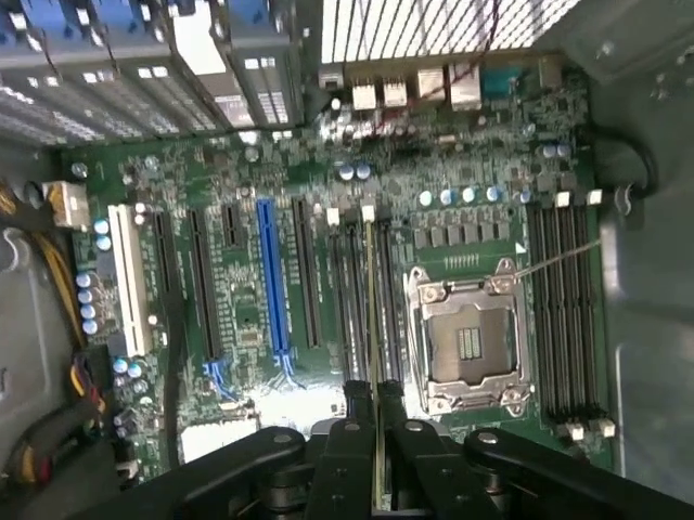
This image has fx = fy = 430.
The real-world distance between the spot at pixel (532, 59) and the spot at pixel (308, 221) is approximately 6.2 inches.
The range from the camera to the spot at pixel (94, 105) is 7.4 inches.
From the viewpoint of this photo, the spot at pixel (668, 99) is 8.3 inches away.
